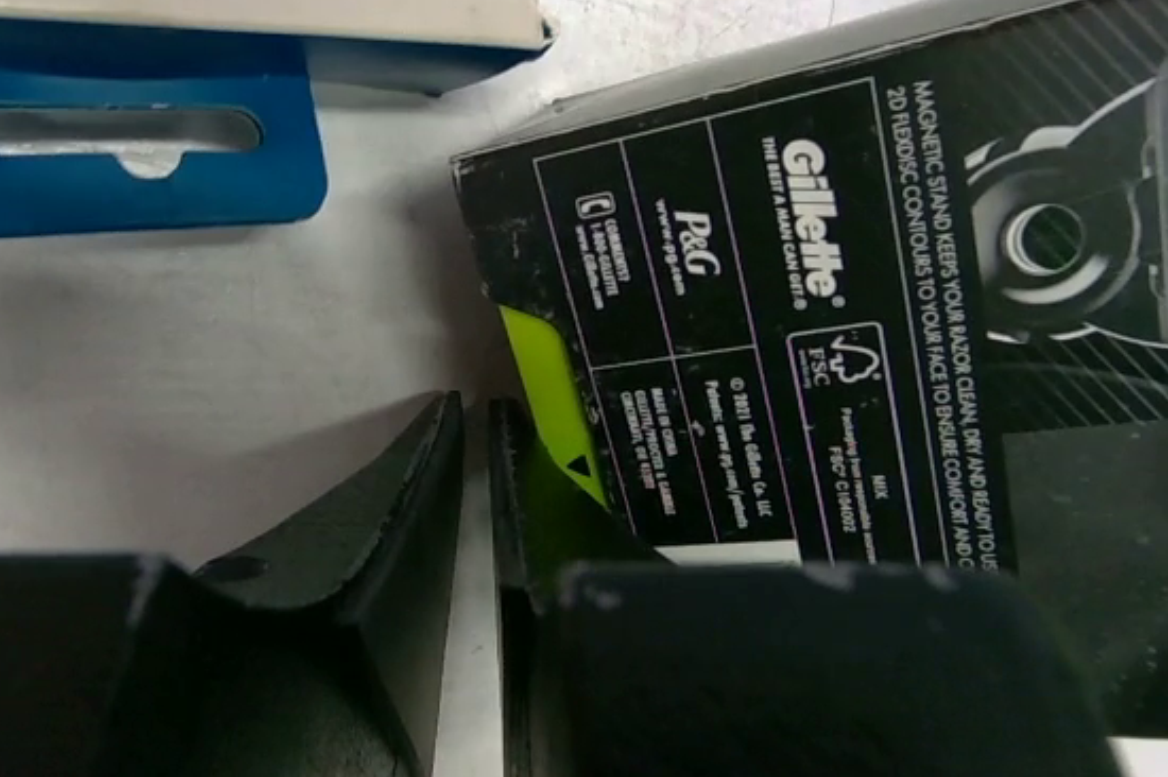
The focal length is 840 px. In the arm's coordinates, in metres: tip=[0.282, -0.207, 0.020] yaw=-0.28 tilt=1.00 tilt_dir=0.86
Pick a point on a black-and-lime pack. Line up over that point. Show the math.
Black-and-lime pack: at (837, 289)
Where the gripper would land: (477, 411)
Error right in the picture ~ 0.015 m
Error up in the picture ~ 0.022 m
Picture right, in the arm's axes = (cos(yaw), sin(yaw)) = (cos(-0.28), sin(-0.28)) = (0.961, -0.276)
Picture up, in the arm's axes = (-sin(yaw), cos(yaw)) = (0.276, 0.961)
Move = error right * picture right + error up * picture up = 0.015 * (0.961, -0.276) + 0.022 * (0.276, 0.961) = (0.020, 0.017) m
Target = tip + move = (0.282, -0.207) + (0.020, 0.017) = (0.302, -0.190) m
Length of the move = sqrt(0.020**2 + 0.017**2) = 0.026 m
Lined up before moving (within 0.02 m)? 0.026 >= 0.02, so no
